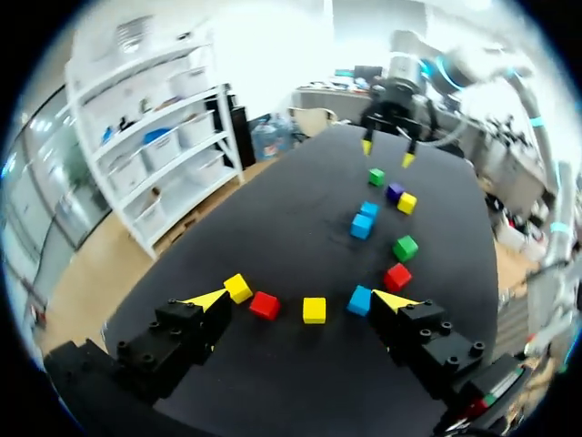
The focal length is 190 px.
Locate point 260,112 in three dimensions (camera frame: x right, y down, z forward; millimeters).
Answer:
(-564, -1582, 2389)

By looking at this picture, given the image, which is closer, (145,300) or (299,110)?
(145,300)

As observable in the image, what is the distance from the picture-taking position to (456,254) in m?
0.29

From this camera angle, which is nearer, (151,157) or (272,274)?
(272,274)

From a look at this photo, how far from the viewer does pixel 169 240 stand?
134.4cm

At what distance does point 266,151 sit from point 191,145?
100.1cm

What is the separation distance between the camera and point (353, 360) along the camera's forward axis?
7.94 inches

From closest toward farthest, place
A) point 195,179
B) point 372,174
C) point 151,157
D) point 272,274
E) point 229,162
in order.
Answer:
point 272,274 < point 372,174 < point 151,157 < point 195,179 < point 229,162

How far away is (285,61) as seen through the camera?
2.24 metres

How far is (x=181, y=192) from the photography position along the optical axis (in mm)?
1541

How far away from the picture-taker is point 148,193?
3.534 feet

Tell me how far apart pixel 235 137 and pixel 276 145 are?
57.6 centimetres

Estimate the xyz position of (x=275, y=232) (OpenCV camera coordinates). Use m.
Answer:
(-0.048, 0.020, 0.374)

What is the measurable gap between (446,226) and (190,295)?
1.791 feet

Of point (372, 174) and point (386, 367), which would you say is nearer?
point (386, 367)

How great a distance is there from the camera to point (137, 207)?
3.955 ft

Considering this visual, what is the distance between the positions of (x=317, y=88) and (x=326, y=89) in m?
0.17

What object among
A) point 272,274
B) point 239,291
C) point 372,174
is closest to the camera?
point 239,291

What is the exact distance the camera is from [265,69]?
2084 mm

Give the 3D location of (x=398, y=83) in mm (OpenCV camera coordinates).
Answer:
(220, -309, 299)

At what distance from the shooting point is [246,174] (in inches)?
78.40

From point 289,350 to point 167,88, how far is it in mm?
1937

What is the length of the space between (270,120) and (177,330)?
2.65 meters
